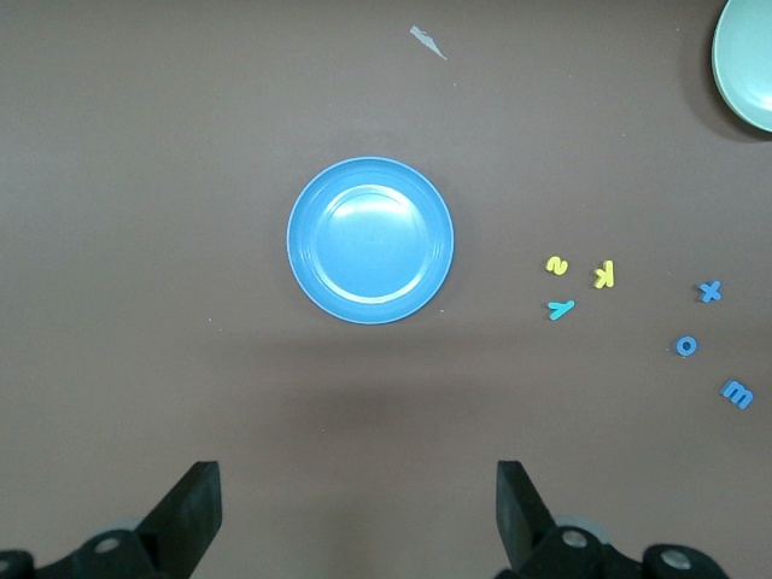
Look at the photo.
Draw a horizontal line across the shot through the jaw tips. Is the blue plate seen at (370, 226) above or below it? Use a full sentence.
In the shot, the blue plate seen at (370, 226) is above the jaw tips.

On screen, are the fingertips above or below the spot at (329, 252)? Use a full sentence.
In the 2D image, the fingertips are below the spot at (329, 252).

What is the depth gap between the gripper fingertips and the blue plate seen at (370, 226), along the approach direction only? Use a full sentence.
Along where the gripper points, the separation between its tips and the blue plate seen at (370, 226) is 16.2 inches.

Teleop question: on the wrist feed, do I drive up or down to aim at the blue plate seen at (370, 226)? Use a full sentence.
To line up on the blue plate seen at (370, 226), the camera view shows the gripper should go up.

